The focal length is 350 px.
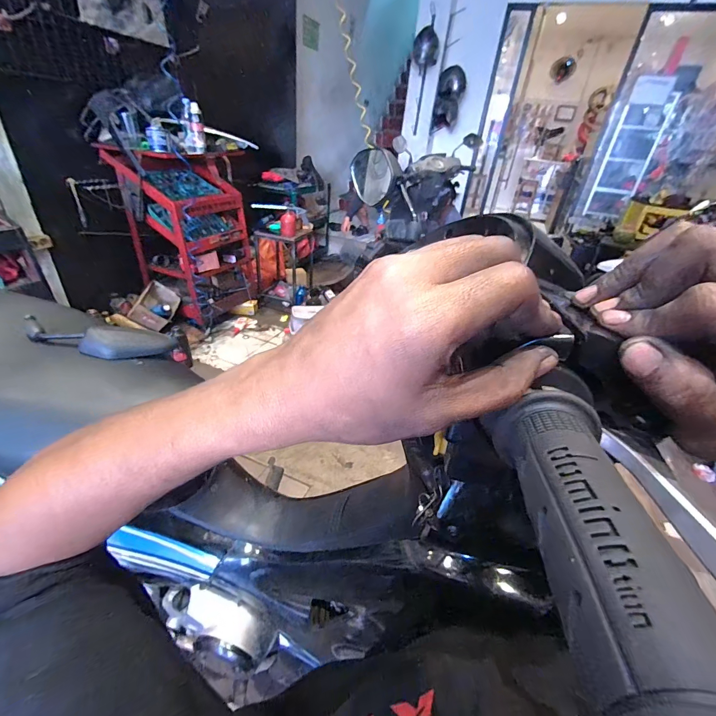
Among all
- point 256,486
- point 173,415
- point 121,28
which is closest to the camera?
point 173,415

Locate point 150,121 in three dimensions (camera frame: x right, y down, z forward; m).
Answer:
(-0.972, -1.106, 1.653)

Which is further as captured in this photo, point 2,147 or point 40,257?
point 40,257

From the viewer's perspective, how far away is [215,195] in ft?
6.812

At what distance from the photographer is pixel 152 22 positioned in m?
1.702

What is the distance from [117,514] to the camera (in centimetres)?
20.5

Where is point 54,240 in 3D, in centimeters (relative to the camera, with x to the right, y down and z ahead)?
(-141.7, -54.9, 164.9)

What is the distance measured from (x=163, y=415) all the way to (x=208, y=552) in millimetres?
578

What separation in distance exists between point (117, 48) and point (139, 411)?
2304 millimetres

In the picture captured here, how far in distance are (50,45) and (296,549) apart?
216.2 cm

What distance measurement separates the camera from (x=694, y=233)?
0.141 meters

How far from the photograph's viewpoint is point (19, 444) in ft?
1.686

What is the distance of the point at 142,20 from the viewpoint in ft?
5.455

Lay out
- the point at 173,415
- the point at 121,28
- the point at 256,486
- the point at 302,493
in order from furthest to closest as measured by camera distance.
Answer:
the point at 121,28, the point at 302,493, the point at 256,486, the point at 173,415

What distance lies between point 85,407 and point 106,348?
0.101 m

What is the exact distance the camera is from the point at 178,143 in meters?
1.763

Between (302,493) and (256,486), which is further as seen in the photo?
(302,493)

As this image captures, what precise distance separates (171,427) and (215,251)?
2166mm

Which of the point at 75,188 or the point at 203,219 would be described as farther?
the point at 203,219

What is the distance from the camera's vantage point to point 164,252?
2.065 meters

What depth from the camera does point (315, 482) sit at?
1354mm

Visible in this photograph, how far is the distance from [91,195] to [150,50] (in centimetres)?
77.9

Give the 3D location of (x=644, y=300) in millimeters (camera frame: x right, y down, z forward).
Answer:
(130, -26, 160)
